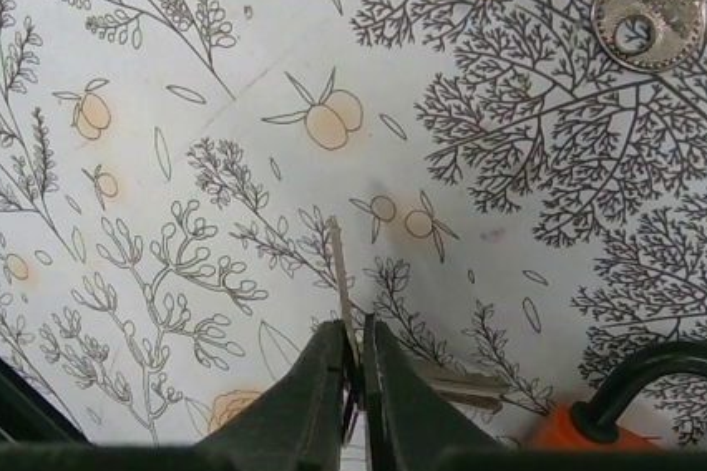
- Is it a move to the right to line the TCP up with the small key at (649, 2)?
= yes
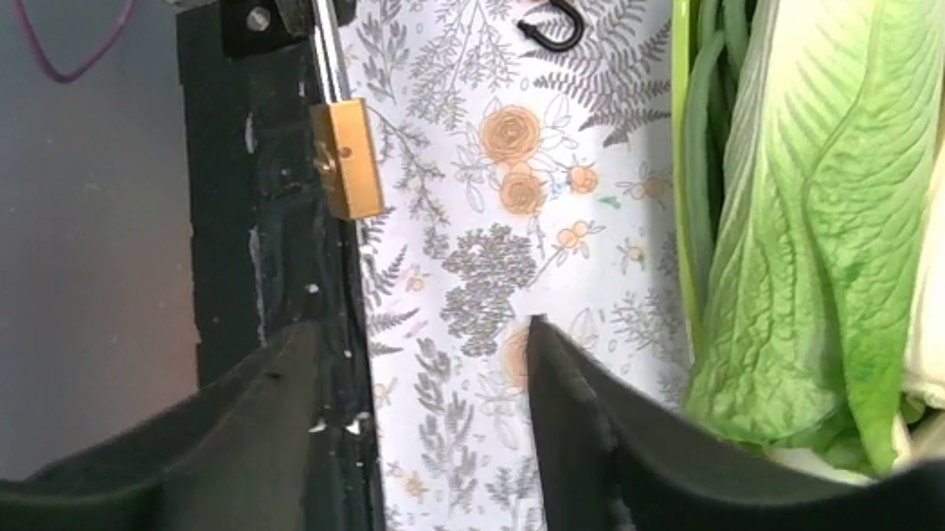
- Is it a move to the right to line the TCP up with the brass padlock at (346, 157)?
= no
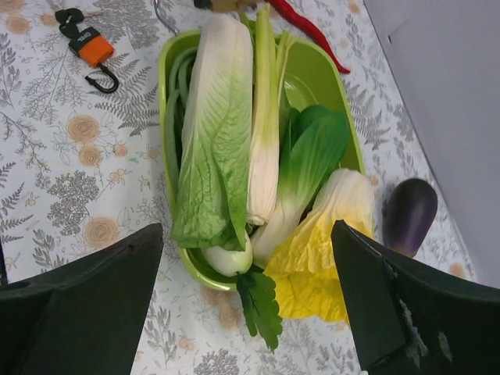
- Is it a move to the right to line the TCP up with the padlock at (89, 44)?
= no
